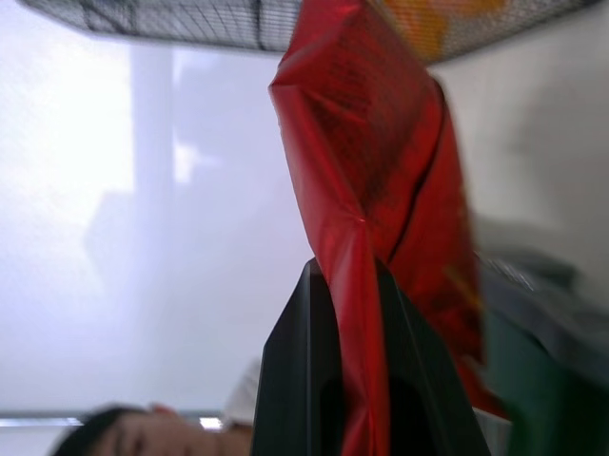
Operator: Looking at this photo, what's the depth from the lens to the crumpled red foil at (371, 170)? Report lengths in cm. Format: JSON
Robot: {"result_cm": 9.9}
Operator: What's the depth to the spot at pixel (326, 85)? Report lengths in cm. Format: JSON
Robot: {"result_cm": 9.1}
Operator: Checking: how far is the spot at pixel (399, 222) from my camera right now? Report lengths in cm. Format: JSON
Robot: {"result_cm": 10.5}
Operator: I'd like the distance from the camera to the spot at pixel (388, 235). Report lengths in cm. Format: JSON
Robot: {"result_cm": 10.1}
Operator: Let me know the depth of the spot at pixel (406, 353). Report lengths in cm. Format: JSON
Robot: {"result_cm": 6.4}
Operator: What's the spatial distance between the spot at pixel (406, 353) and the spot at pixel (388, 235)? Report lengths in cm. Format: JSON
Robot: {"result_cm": 4.2}
